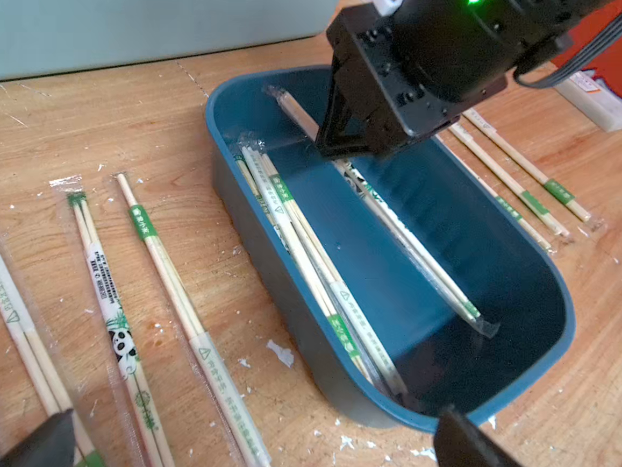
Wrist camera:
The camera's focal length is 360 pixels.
[INFO] the point at 315,417 observed depth: 8.5 inches.
[INFO] less depth (the point at 479,52 vs the point at 207,269): The point at 479,52.
[INFO] the point at 599,241 depth (from camera): 15.7 inches.
